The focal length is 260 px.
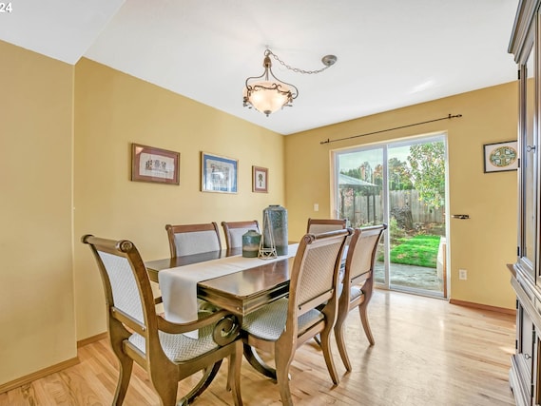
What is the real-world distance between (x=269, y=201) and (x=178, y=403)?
2.98 m

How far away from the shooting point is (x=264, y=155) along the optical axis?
162 inches

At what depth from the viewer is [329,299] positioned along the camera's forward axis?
162 centimetres

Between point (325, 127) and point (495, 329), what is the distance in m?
3.14

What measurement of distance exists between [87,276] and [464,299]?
3833mm

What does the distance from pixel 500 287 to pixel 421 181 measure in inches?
55.8

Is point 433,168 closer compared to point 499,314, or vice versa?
point 499,314

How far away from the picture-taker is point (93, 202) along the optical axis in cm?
224

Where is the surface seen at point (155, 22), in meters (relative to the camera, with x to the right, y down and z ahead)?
(-0.79, -1.24, 1.78)

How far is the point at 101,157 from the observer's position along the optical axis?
7.55 ft

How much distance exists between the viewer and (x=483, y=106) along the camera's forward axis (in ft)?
9.22

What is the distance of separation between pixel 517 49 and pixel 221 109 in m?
2.82

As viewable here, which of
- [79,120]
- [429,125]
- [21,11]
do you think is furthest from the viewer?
[429,125]

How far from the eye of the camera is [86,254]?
219 cm

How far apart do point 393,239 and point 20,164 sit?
12.8ft

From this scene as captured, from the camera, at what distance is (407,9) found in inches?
65.4

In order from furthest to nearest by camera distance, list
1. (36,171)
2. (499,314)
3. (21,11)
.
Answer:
(499,314)
(36,171)
(21,11)

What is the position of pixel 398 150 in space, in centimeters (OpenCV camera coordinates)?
(176, -72, 353)

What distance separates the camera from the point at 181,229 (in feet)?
7.11

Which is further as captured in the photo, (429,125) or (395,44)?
(429,125)

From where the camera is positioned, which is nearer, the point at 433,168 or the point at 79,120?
the point at 79,120

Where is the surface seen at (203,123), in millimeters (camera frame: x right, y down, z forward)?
(-817, -981, 3189)

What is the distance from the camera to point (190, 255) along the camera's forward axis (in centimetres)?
215
